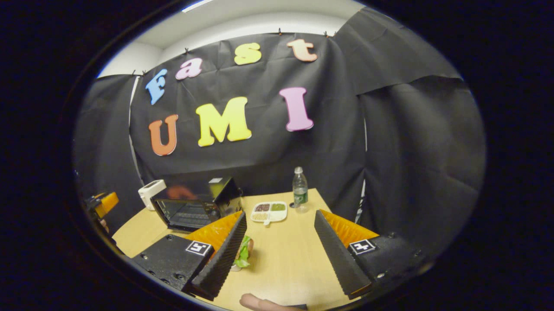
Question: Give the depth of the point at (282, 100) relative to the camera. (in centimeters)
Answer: 78.7

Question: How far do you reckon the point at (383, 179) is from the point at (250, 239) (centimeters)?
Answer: 80.1

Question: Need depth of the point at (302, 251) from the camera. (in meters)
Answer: 0.336

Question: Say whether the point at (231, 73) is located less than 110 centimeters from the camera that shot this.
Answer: yes

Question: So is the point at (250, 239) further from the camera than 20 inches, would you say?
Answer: no

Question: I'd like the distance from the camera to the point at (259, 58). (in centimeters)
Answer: 73.0

